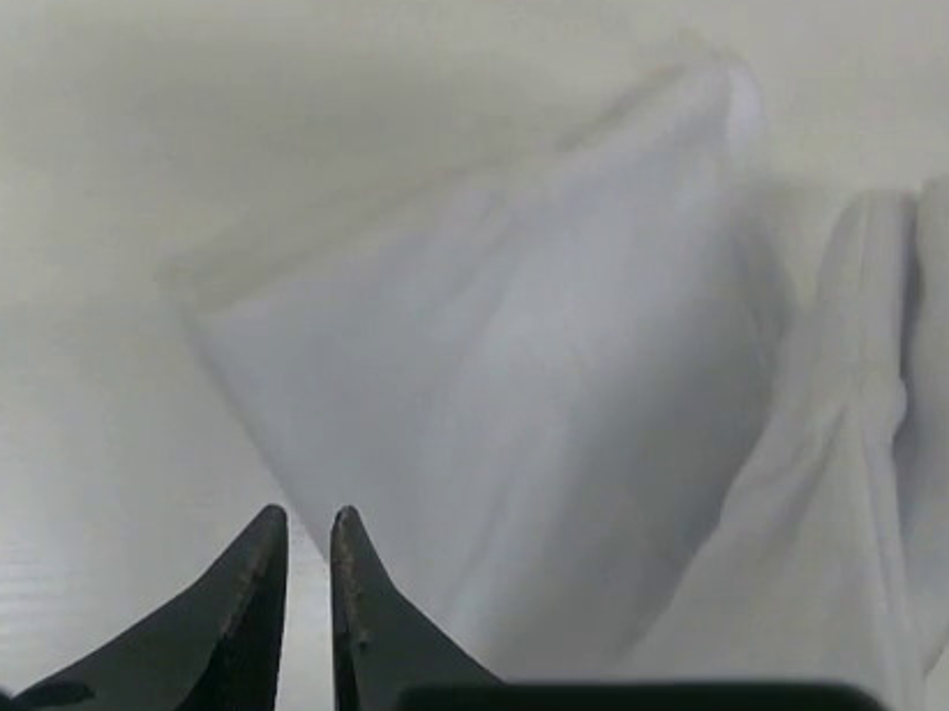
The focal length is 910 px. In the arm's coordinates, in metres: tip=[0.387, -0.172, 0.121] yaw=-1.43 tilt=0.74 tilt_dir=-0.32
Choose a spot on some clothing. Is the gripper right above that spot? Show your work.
Clothing: pixel (527, 412)
Spot straight below the gripper: (175, 394)
Error right in the picture ≈ 0.109 m
Error up in the picture ≈ -0.012 m
Picture right, in the arm's axes = (cos(yaw), sin(yaw)) = (cos(-1.43), sin(-1.43)) = (0.140, -0.990)
Picture up, in the arm's axes = (-sin(yaw), cos(yaw)) = (0.990, 0.140)
Move = error right × picture right + error up × picture up = 0.109 × (0.140, -0.990) + (-0.012) × (0.990, 0.140) = (0.003, -0.110) m
Target = tip + move = (0.387, -0.172) + (0.003, -0.110) = (0.390, -0.282) m
Distance to move = √(0.003² + (-0.110)²) = 0.110 m
Lined up (within 0.02 m)? 0.110 ≥ 0.02, so no
